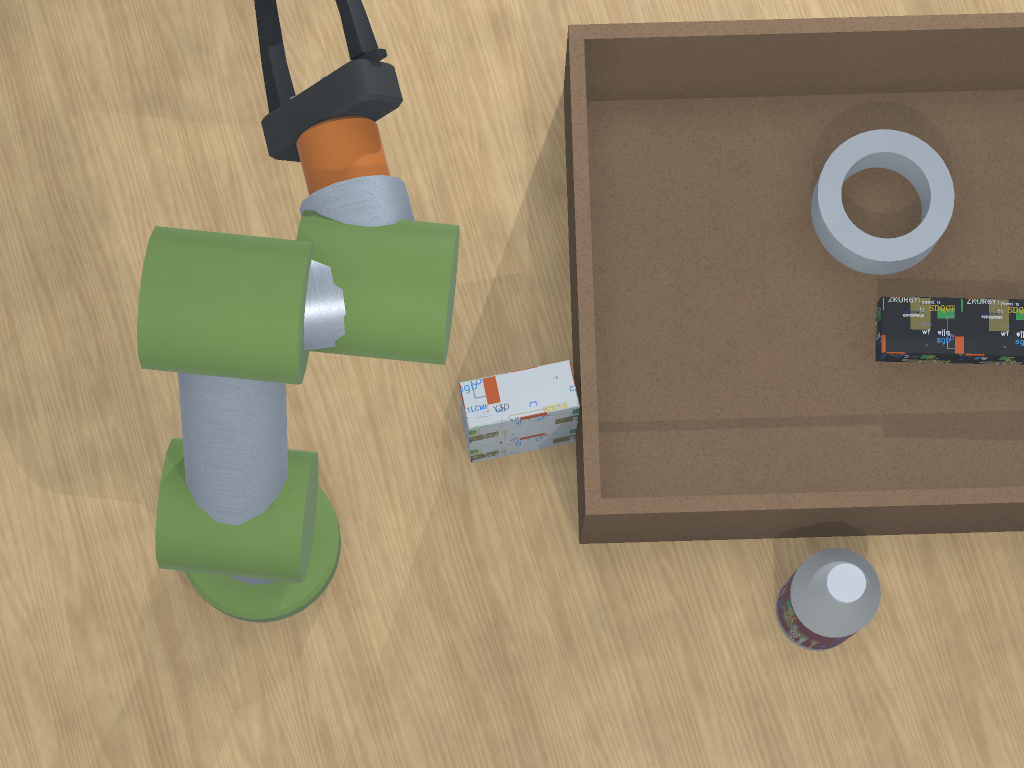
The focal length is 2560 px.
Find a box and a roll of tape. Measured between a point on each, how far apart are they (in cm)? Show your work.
Box: at (519, 411), depth: about 201.2 cm
Roll of tape: at (897, 159), depth: about 218.7 cm
Gap across the image: about 38.8 cm
Depth gap = 218.7 - 201.2 = 17.5 cm
Distance = sqrt(gap across the image^2 + depth gap^2) = sqrt(38.8^2 + 17.5^2) = 42.6 cm
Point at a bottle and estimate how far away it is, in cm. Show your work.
Pixel: (828, 599)
Opposite edges: (797, 569), (858, 630)
Size in the image = sqrt((858 - 797)^2 + (630 - 569)^2) = 86 px
Real size: about 6.8 cm
Distance = focal length * real size / size in the image = 2560 * 6.8 / 86 = 202.4 cm
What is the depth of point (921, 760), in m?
2.123
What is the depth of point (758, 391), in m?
2.180
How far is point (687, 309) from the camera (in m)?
2.194
